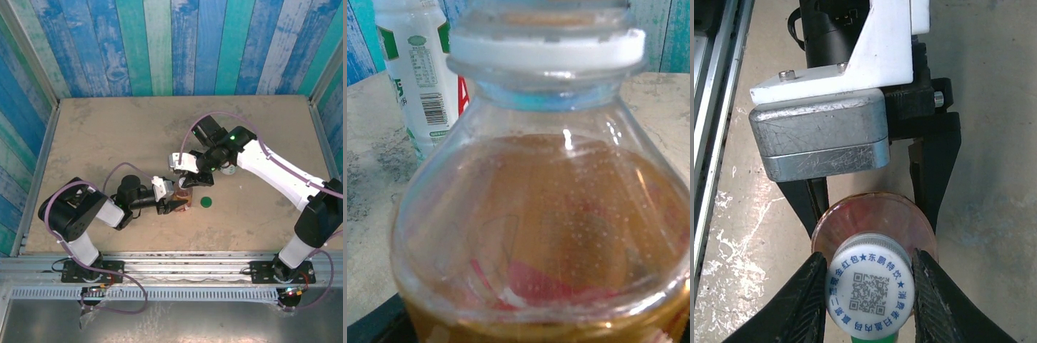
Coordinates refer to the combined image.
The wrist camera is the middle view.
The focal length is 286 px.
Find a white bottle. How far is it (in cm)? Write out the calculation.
Pixel: (419, 77)
Edge pixels: (391, 80), (446, 65)
Size in the image = sqrt((446 - 391)^2 + (80 - 65)^2) = 57 px
Physical size: about 4.6 cm
Distance from the camera = focal length * physical size / size in the image = 286 * 4.6 / 57 = 23.1 cm
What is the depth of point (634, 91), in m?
0.483
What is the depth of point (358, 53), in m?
0.635
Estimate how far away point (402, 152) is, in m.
0.359
